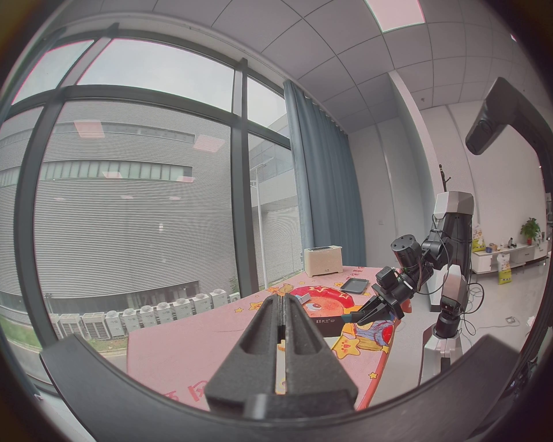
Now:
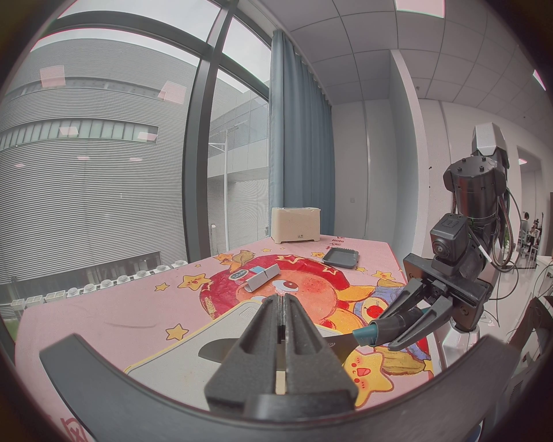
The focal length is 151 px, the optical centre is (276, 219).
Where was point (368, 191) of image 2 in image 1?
[394, 211]
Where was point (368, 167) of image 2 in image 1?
[390, 187]
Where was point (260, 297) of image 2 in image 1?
hidden
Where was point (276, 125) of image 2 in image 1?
[300, 174]
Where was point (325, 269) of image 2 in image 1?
[340, 295]
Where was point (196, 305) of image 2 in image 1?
hidden
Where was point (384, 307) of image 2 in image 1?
hidden
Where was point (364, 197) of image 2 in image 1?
[391, 217]
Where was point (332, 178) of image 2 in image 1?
[357, 204]
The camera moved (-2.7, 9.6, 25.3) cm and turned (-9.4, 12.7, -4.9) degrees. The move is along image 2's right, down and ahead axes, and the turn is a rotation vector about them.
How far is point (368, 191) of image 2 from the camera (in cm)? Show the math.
Same point in image 1: (394, 211)
Lens distortion: too large to triangulate
Depth: about 226.2 cm
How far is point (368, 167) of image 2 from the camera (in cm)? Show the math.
Same point in image 1: (390, 187)
Lens distortion: too large to triangulate
Depth: about 221.2 cm
